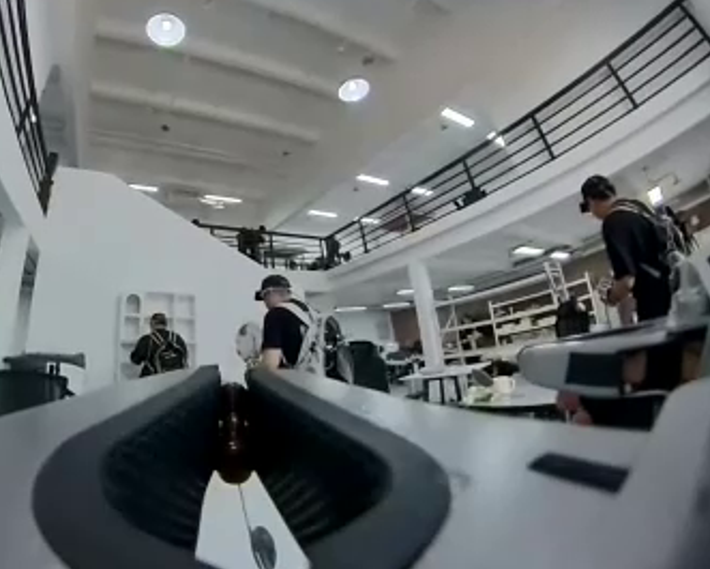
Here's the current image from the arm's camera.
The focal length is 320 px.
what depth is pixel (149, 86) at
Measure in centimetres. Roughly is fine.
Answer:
504
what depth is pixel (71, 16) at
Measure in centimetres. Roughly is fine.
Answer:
206
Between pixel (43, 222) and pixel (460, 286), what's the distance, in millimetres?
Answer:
10057
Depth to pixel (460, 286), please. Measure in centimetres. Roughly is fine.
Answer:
1001
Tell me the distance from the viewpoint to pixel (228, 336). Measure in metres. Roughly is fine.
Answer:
4.52
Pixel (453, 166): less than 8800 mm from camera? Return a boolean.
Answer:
True
